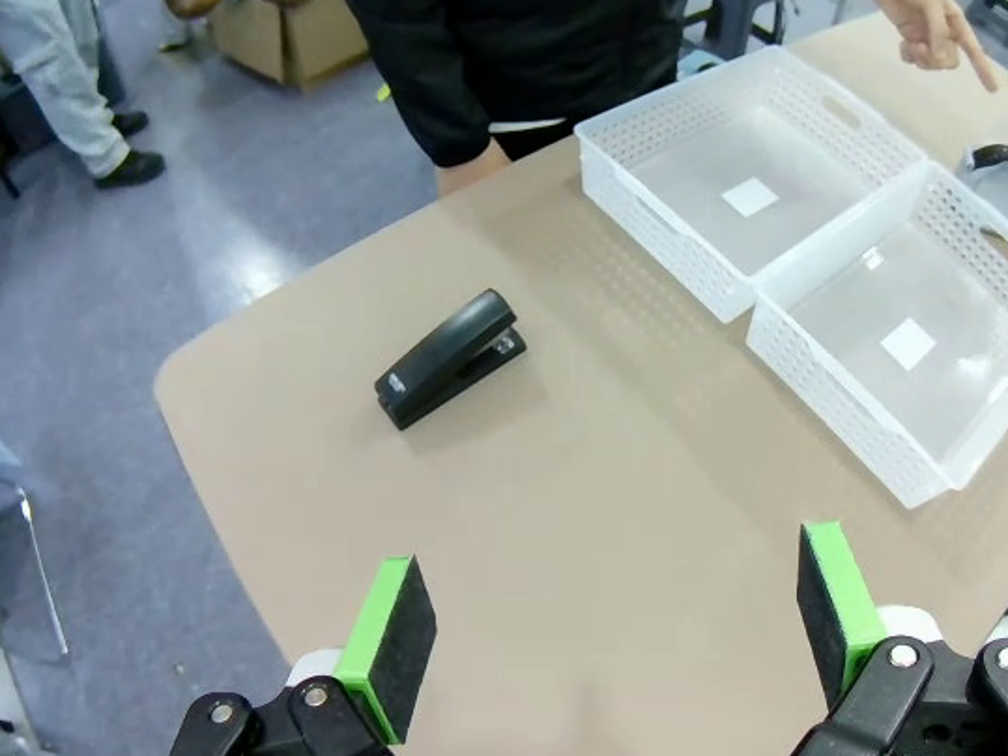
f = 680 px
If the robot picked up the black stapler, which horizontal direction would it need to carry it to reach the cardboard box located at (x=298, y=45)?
left

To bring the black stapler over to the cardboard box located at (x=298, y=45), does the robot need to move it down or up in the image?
up

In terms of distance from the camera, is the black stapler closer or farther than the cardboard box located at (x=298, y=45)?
closer

